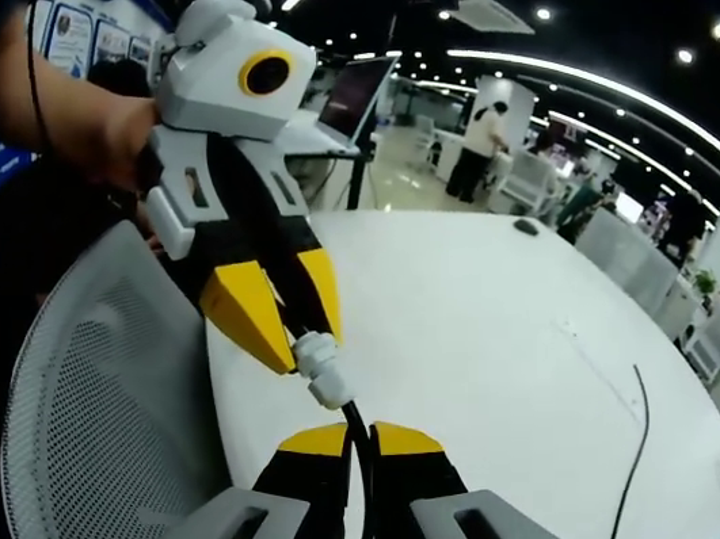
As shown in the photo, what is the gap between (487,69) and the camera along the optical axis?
4593 mm

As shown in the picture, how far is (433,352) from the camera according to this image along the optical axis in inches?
14.23

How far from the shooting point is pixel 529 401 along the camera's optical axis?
31.0 centimetres

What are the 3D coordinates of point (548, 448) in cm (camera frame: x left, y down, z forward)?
(-23.9, 21.9, 24.7)

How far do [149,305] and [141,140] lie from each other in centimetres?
19.4

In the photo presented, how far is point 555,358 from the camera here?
0.387m

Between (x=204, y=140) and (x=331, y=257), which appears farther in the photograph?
(x=331, y=257)

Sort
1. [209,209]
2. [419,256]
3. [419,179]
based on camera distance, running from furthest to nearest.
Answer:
[419,179]
[419,256]
[209,209]

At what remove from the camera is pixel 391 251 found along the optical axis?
56.1 centimetres

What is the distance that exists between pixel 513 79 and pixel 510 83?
161 millimetres

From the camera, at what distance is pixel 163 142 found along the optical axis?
100mm

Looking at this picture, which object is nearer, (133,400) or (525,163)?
(133,400)

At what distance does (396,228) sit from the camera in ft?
2.160

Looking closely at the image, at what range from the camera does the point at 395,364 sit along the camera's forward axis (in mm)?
335

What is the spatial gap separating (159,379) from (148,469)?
0.301 feet

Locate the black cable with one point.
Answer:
(357,434)

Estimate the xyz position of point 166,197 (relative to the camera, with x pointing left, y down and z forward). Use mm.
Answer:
(79, -31, 95)

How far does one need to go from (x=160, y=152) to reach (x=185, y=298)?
274 millimetres
